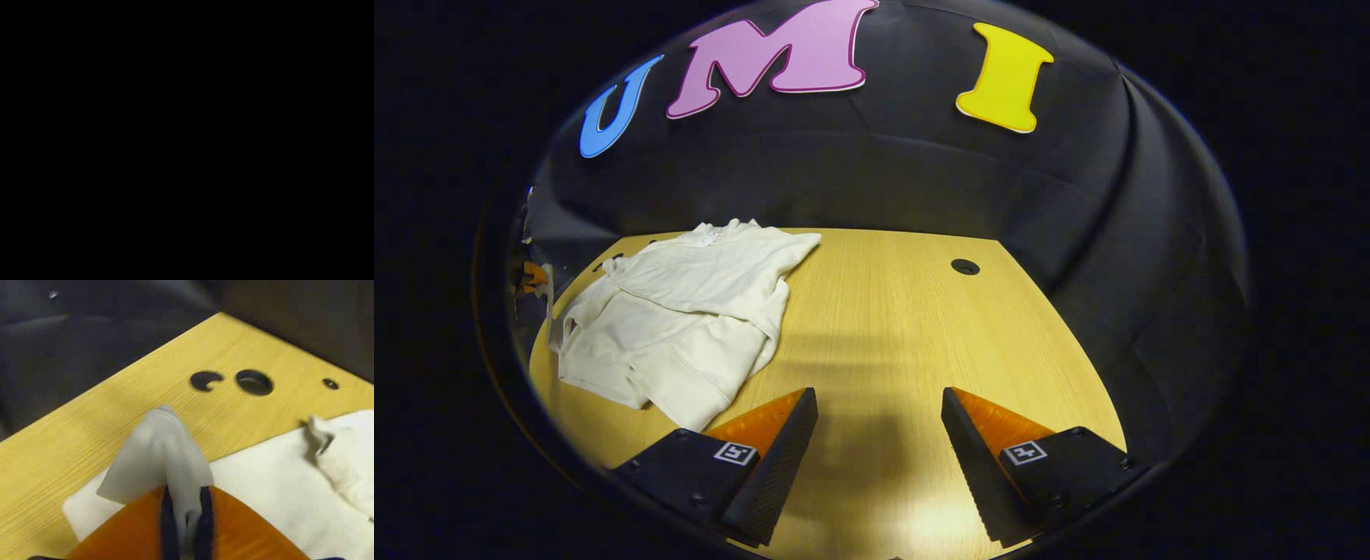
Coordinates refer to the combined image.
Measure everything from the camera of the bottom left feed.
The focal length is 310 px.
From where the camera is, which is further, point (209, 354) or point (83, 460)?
point (209, 354)

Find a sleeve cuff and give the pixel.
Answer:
[158, 453]

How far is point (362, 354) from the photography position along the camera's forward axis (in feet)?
1.186

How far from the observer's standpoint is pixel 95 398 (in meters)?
0.346

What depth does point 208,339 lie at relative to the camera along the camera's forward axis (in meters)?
0.453

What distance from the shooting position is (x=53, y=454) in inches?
11.31

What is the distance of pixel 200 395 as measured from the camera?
371 millimetres

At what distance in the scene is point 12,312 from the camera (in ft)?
1.481

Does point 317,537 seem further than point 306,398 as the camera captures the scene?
No

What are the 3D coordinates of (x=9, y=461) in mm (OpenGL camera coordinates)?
(-179, -57, -271)

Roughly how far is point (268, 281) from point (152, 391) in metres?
0.221

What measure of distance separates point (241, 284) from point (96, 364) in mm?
326

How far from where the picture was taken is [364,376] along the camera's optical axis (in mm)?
397

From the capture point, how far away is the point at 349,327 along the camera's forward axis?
33.2cm

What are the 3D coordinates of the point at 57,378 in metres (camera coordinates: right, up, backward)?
(-0.264, 0.085, -0.572)

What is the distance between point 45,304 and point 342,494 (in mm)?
544

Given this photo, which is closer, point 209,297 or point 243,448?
point 243,448

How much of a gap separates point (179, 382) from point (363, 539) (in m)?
0.301
